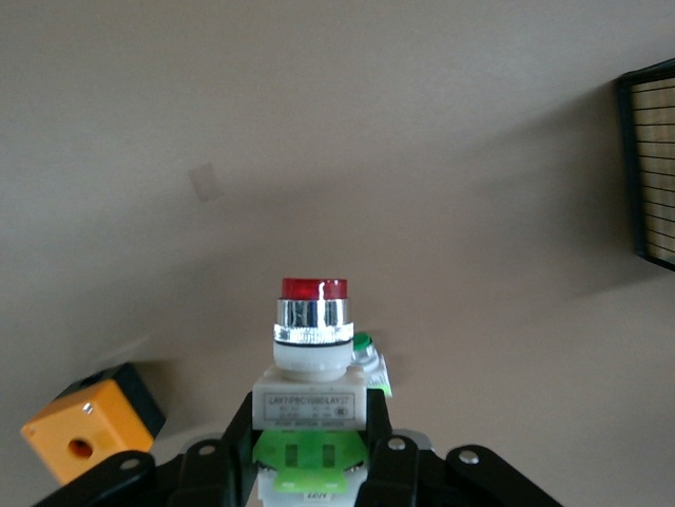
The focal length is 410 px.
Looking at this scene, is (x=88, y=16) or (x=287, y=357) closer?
(x=287, y=357)

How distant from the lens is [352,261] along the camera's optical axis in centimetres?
36.7

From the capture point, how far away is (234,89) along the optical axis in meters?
0.325

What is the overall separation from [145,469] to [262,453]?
1.71 inches

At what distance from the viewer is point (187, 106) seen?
0.329m

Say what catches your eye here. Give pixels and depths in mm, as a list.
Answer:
- orange box (90, 434): 347 mm
- red button (312, 360): 143 mm

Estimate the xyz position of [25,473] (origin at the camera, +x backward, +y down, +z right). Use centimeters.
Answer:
(-43.7, 23.2, -33.9)

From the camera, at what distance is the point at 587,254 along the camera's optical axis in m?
0.365

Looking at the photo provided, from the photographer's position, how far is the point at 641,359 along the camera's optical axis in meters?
0.396

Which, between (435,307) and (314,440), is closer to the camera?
(314,440)

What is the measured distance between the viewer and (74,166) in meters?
0.343

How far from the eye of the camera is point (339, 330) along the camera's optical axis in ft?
0.484

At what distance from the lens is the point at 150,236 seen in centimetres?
36.0

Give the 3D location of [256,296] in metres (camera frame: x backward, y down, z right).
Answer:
(-0.377, 0.035, -0.077)

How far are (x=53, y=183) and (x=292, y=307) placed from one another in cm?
31.5

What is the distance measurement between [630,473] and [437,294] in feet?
0.997

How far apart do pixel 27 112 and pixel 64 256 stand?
122 mm

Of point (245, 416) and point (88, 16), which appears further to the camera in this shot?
point (88, 16)
